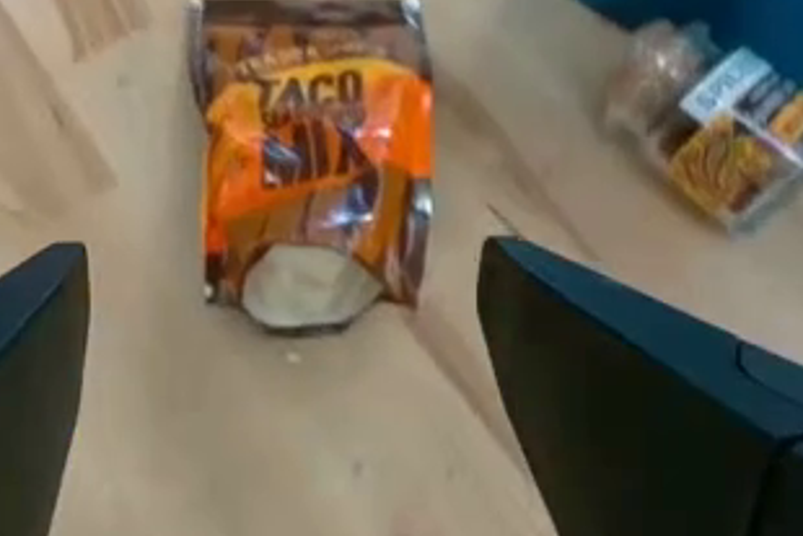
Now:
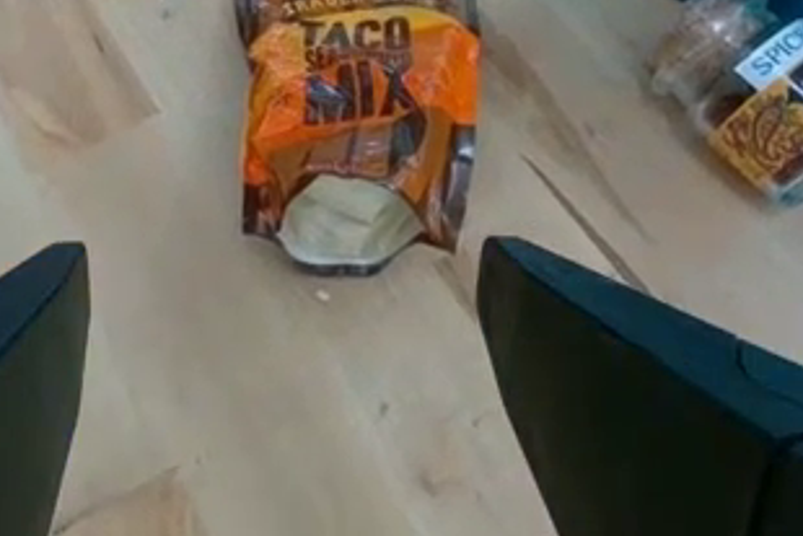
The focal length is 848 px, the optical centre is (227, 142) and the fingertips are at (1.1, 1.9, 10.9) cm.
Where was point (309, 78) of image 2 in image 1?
[265, 140]
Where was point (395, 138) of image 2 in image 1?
[349, 199]
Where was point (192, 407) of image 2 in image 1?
[167, 482]
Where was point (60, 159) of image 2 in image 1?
[24, 237]
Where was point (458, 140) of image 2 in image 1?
[414, 194]
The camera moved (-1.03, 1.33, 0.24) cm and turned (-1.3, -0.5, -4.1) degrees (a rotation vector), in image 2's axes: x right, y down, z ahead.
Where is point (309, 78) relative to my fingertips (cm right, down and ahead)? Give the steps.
In image 1: (265, 140)
Lens distortion: small
With the camera's turn undone = (265, 140) rotated by (1.3, 0.5, 4.1) degrees = (273, 124)
Parallax in y = 124 - 78 = 46 px
Pixels from centre = 124 - 142 = -18 px
Depth = (focal length * move down - pixels from centre * move ahead) / parallax = (848 * 1.33 - (-18) * 0.24) / 46 = (1127.84 - (-4.32)) / 46 = 1132.16 / 46 = 24.6 cm
Right of the camera = (x - centre x) * depth / focal length = (309 - 227) * 24.6 / 848 = 2.4 cm
Down from the camera = (y - centre y) * depth / focal length = (78 - 142) * 24.6 / 848 = -1.9 cm
From the fingertips = (right, down, depth) - fingertips = (2.4, -1.9, 24.6) - (1.1, 1.9, 10.9) = (1.3, -3.8, 13.7) cm
If I closed now, would that point be between the fingertips? no
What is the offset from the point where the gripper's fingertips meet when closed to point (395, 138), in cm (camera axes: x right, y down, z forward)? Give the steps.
In image 1: (349, 199)
Lens distortion: small
With the camera's turn undone = (349, 199) rotated by (1.3, 0.5, 4.1) degrees = (353, 189)
Parallax in y = 189 - 138 = 51 px
Pixels from centre = 189 - 142 = 47 px
Depth = (focal length * move down - pixels from centre * move ahead) / parallax = (848 * 1.33 - 47 * 0.24) / 51 = (1127.84 - 11.28) / 51 = 1116.56 / 51 = 21.9 cm
Right of the camera = (x - centre x) * depth / focal length = (395 - 227) * 21.9 / 848 = 4.3 cm
Down from the camera = (y - centre y) * depth / focal length = (138 - 142) * 21.9 / 848 = -0.1 cm
From the fingertips = (right, down, depth) - fingertips = (4.3, -0.1, 21.9) - (1.1, 1.9, 10.9) = (3.2, -2.0, 11.0) cm
If I closed now, would that point be between the fingertips? no
